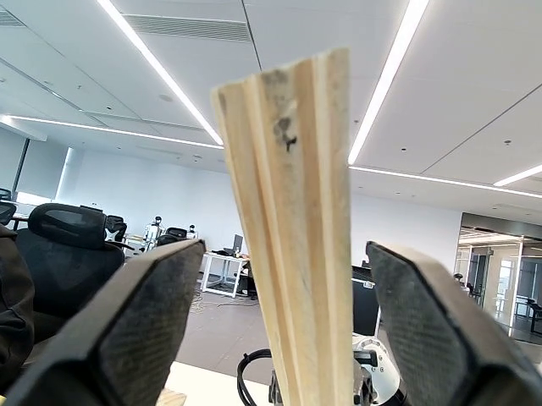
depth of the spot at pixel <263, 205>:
9 cm
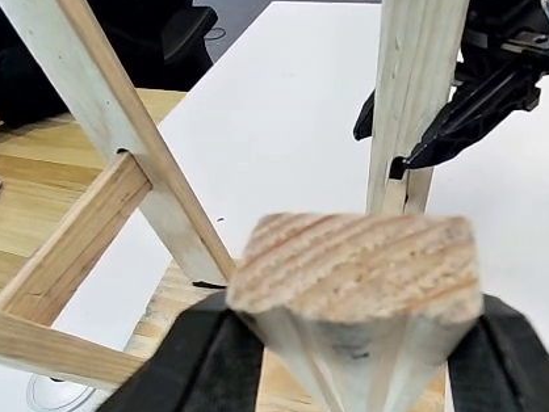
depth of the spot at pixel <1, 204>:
47 cm
